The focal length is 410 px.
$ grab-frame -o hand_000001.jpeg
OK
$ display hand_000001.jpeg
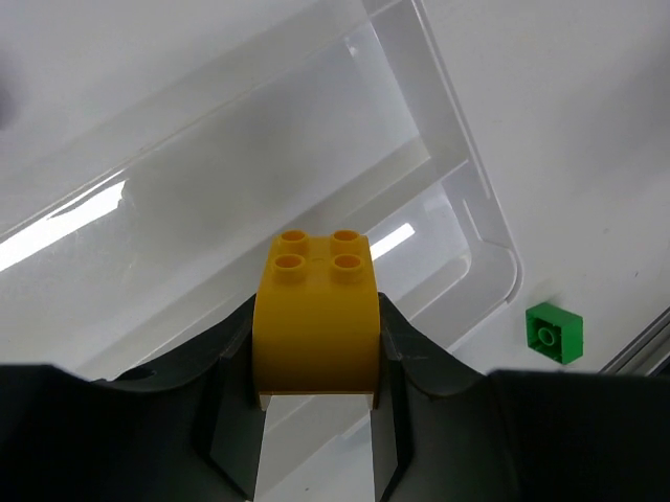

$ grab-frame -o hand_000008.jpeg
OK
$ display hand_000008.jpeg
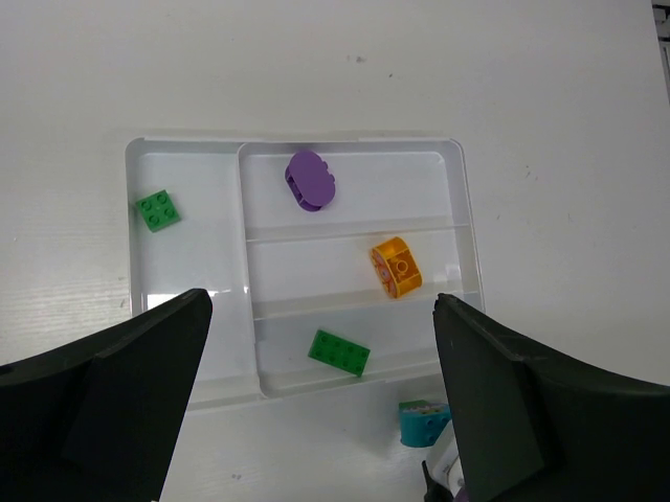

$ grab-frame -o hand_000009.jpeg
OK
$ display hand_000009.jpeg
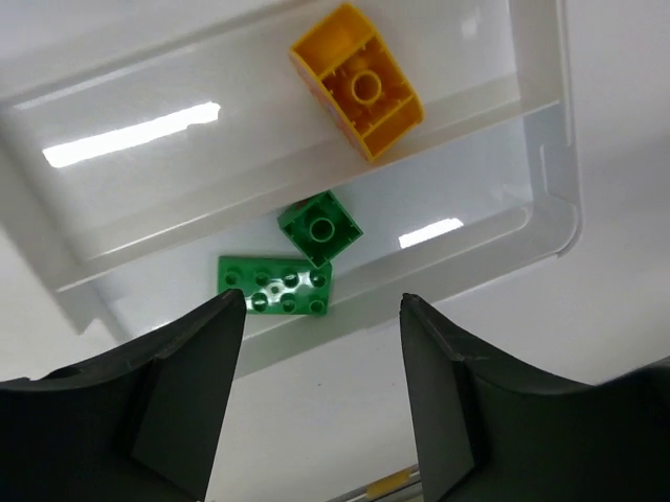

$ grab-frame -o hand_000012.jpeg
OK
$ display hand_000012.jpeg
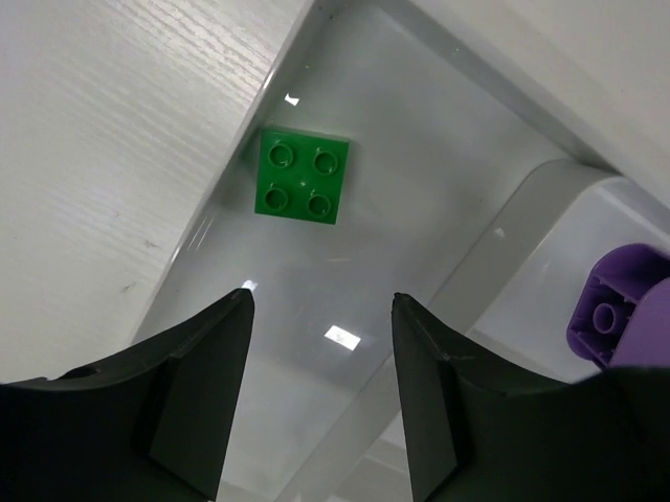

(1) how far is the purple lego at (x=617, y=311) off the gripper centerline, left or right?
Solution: 12 centimetres right
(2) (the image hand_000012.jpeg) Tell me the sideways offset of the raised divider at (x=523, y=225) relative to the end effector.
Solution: 8 centimetres right
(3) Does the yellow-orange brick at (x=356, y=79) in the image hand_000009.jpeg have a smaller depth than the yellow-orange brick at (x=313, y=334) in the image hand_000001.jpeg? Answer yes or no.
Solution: No
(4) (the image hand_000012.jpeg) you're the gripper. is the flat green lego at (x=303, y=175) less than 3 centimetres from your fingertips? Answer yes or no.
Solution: No
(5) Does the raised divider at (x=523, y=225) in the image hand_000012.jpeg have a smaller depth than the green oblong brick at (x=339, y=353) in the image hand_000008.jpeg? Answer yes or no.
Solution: Yes
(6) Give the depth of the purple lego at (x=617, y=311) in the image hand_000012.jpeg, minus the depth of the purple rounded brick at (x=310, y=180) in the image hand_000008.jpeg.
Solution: -27 centimetres
